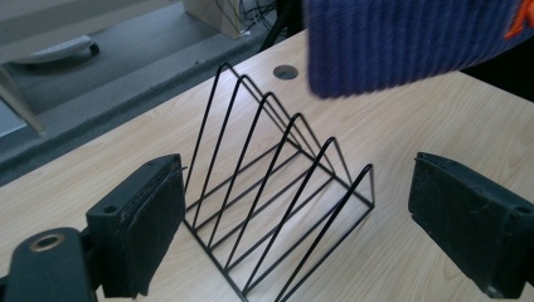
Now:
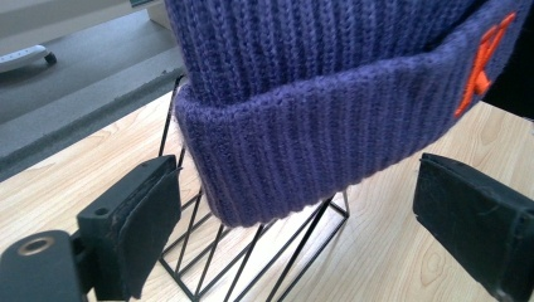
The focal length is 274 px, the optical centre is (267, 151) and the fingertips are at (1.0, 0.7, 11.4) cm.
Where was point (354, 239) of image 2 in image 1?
[378, 229]
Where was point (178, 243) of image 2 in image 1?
[210, 220]
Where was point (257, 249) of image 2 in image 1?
[283, 232]
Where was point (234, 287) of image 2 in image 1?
[261, 264]
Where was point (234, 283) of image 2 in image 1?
[261, 261]
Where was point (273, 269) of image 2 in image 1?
[298, 251]
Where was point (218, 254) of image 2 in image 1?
[247, 233]
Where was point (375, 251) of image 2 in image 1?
[399, 242]
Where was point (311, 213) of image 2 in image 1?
[336, 202]
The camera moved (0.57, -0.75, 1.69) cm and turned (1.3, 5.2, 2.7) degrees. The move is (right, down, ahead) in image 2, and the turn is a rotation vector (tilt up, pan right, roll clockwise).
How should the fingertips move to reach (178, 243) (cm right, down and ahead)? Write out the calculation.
Match in image 1: (210, 220)
Lens distortion: small, but the shift is too small to rely on once the turn is undone
Estimated depth ≈ 31.2 cm
Right of the camera = (x - centre x) · depth / focal length = (178 - 267) · 31.2 / 274 = -10.1 cm
Down from the camera = (y - centre y) · depth / focal length = (243 - 151) · 31.2 / 274 = 10.5 cm
From the fingertips = (right, down, depth) - fingertips = (-10.1, 10.5, 31.2) - (1.0, 0.7, 11.4) = (-11.1, 9.8, 19.8) cm
Would closing now pinch that exact spot? no
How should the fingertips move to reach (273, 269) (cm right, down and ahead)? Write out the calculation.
Match in image 1: (298, 251)
Lens distortion: small
Corrected for the turn = (298, 251) rotated by (-1.3, -5.2, -2.7) degrees = (278, 256)
Disparity in y = 256 - 269 = -13 px
Pixels from centre = 256 - 151 = 105 px
Depth = (focal length · move down - pixels from centre · move ahead) / disparity = (274 · (-0.75) - 105 · 1.69) / (-13) = (-205.5 - 177.45) / (-13) = -382.95 / (-13) = 29.5 cm
Right of the camera = (x - centre x) · depth / focal length = (273 - 267) · 29.5 / 274 = 0.6 cm
Down from the camera = (y - centre y) · depth / focal length = (269 - 151) · 29.5 / 274 = 12.7 cm
From the fingertips = (right, down, depth) - fingertips = (0.6, 12.7, 29.5) - (1.0, 0.7, 11.4) = (-0.4, 12.0, 18.1) cm
Would closing now pinch that exact spot? no
